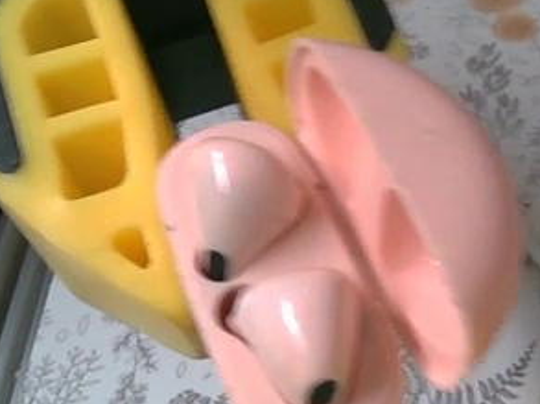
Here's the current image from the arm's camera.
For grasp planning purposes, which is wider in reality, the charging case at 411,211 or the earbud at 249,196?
the charging case
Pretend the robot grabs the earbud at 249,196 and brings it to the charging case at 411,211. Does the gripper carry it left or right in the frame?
right
